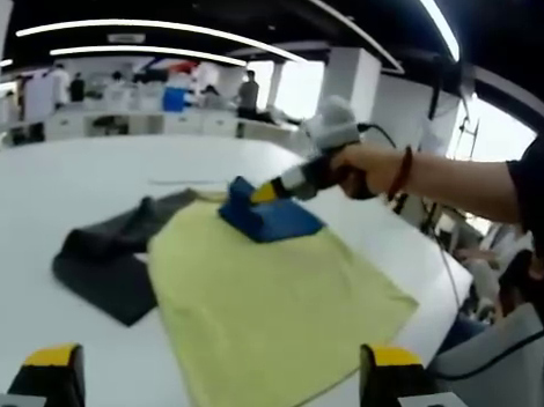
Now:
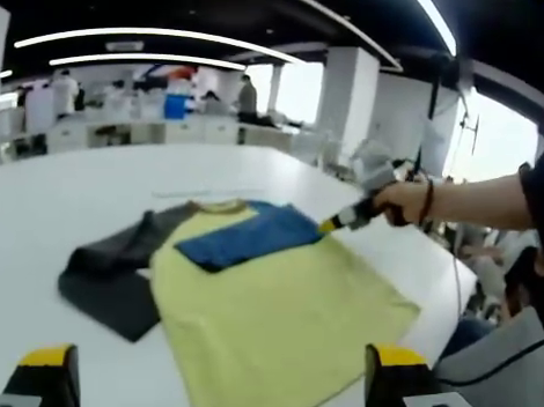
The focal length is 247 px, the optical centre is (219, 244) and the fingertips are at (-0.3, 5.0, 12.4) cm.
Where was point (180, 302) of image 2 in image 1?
[178, 288]
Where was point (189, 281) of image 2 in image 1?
[187, 267]
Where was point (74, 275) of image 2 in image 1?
[69, 257]
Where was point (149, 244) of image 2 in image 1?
[147, 229]
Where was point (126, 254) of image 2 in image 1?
[123, 237]
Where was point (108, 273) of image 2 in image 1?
[103, 255]
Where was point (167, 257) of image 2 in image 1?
[164, 242]
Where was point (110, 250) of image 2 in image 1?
[106, 232]
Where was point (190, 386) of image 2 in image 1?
[187, 374]
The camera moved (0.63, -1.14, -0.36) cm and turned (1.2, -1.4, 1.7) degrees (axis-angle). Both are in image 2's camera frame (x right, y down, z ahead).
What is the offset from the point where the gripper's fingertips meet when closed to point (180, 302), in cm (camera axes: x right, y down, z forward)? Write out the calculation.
In image 1: (178, 288)
Lens distortion: small
Corrected for the turn = (178, 288) rotated by (-1.2, 1.4, -1.7) degrees = (185, 294)
Shift in y = 294 − 302 = -8 px, too small to triangulate
Estimated depth ≈ 28.5 cm
Right of the camera ≈ -4.7 cm
Down from the camera ≈ 6.9 cm
From the fingertips = (right, down, depth) − fingertips = (-4.7, 6.9, 28.5) − (-0.3, 5.0, 12.4) = (-4.4, 1.9, 16.1) cm
Between the fingers? no
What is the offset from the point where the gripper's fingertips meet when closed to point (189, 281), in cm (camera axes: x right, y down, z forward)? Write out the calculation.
In image 1: (187, 267)
Lens distortion: small
Corrected for the turn = (187, 267) rotated by (-1.2, 1.4, -1.7) degrees = (194, 273)
Shift in y = 273 − 281 = -8 px, too small to triangulate
Estimated depth ≈ 31.8 cm
Right of the camera = (x − centre x) × depth ÷ focal length = (189 − 219) × 31.8 ÷ 247 = -3.9 cm
Down from the camera = (y − centre y) × depth ÷ focal length = (281 − 244) × 31.8 ÷ 247 = 4.8 cm
From the fingertips = (right, down, depth) − fingertips = (-3.9, 4.8, 31.8) − (-0.3, 5.0, 12.4) = (-3.6, -0.2, 19.4) cm
Between the fingers? no
